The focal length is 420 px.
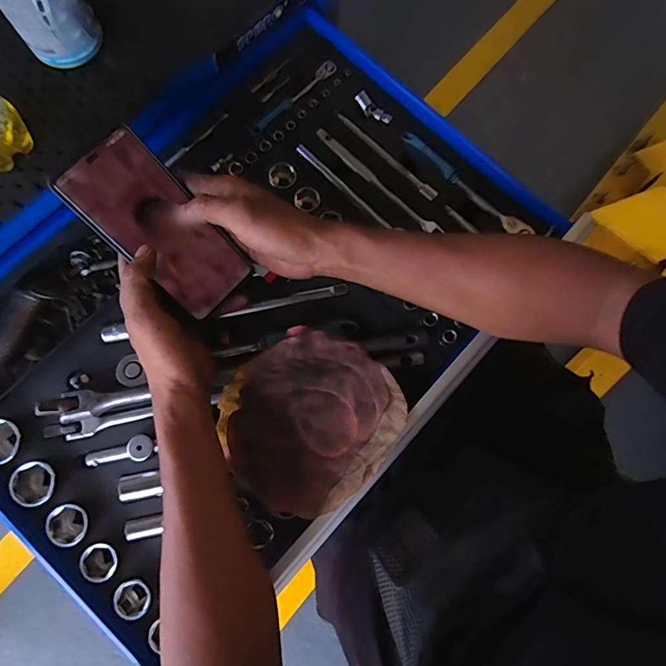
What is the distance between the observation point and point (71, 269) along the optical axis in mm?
448

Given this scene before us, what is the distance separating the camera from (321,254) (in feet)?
1.217

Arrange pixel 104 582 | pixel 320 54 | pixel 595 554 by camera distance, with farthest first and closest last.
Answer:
pixel 320 54
pixel 104 582
pixel 595 554

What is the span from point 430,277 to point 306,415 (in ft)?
0.561

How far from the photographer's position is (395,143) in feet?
1.593

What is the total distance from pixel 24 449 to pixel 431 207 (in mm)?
483

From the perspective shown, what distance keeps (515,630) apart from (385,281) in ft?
0.941

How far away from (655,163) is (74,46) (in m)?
1.876

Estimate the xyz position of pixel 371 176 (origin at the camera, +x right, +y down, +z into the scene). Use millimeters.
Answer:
(44, -178, 480)

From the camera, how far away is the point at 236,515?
0.347 m

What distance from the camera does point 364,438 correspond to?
39.3cm

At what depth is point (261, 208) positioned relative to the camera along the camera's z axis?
1.117 ft

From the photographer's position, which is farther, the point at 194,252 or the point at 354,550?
the point at 354,550

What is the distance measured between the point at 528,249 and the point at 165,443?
33.7 centimetres

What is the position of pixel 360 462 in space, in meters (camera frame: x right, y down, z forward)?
(0.024, 0.116, 0.382)

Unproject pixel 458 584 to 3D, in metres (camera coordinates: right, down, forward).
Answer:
(0.108, 0.217, 0.369)

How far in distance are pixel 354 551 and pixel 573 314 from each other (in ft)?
1.134

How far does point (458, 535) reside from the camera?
392 mm

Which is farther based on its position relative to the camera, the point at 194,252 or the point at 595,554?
the point at 194,252

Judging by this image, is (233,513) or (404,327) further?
(404,327)

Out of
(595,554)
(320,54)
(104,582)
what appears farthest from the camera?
(320,54)

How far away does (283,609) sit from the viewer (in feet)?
3.998

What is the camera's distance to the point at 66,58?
0.376 meters
